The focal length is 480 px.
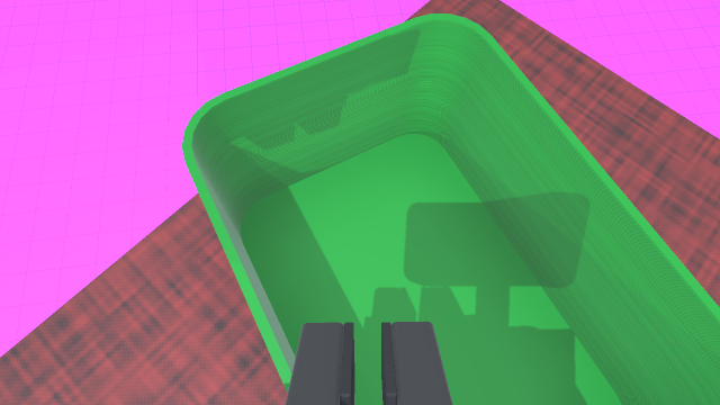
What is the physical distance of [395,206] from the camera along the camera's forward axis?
247 mm

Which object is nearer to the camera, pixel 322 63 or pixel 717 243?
pixel 322 63

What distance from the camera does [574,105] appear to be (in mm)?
281

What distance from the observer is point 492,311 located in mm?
226

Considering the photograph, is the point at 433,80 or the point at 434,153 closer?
the point at 433,80

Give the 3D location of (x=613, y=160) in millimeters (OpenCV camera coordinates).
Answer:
(142, -24, 266)

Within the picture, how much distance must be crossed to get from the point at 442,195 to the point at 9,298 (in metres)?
0.217

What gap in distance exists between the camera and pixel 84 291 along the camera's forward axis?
22.7 cm

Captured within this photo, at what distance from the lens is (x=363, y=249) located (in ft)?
0.777

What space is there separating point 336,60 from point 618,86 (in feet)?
0.645

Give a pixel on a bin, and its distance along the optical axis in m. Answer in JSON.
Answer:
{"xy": [447, 226], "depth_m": 0.243}

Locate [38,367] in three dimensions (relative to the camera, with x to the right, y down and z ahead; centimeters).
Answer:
(-14.3, 7.4, 21.2)

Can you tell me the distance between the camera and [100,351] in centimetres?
21.6

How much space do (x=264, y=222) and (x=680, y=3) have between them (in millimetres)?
310

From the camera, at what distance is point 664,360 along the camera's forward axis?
17.3cm

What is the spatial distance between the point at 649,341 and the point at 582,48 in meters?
0.196

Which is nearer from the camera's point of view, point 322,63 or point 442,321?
point 322,63

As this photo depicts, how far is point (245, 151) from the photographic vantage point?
8.04 inches
